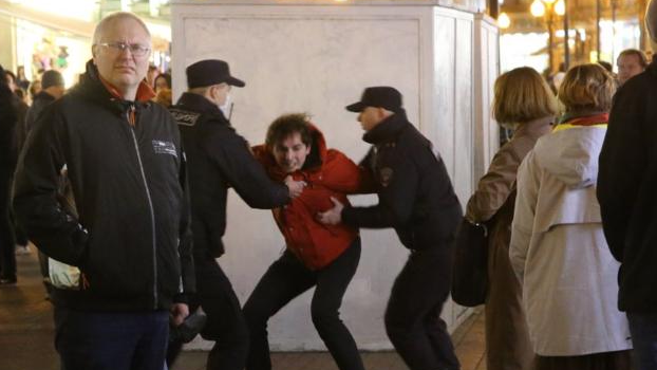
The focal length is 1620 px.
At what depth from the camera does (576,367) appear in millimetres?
6068

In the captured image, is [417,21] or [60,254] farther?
[417,21]

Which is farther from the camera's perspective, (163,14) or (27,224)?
(163,14)

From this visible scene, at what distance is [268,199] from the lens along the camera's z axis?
7377 mm

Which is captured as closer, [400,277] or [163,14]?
[400,277]

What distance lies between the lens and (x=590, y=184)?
5.95 m

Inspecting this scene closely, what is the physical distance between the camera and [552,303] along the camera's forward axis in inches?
237

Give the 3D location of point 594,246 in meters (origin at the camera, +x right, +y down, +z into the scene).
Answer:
(0.99, 0.23, 6.01)

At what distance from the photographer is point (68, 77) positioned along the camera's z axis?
4488cm

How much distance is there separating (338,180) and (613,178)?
3049 millimetres

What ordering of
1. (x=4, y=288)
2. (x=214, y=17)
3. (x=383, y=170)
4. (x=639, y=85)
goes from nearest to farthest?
(x=639, y=85) < (x=383, y=170) < (x=214, y=17) < (x=4, y=288)

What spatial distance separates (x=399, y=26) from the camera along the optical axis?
1051cm

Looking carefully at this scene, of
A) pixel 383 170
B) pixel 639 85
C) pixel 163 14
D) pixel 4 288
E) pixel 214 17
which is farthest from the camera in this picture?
pixel 163 14

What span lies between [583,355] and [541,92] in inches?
58.1

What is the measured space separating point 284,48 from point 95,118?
521 centimetres

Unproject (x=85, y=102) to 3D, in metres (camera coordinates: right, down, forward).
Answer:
(-0.82, -0.28, 5.42)

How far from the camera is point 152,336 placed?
556 cm

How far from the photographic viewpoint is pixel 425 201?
8431 mm

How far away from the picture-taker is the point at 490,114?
1327 centimetres

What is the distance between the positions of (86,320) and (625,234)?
1.83m

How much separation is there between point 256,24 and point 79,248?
17.7 feet

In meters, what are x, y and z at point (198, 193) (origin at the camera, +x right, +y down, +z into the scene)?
(-0.60, 0.04, 7.43)

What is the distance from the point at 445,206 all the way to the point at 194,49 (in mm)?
2612
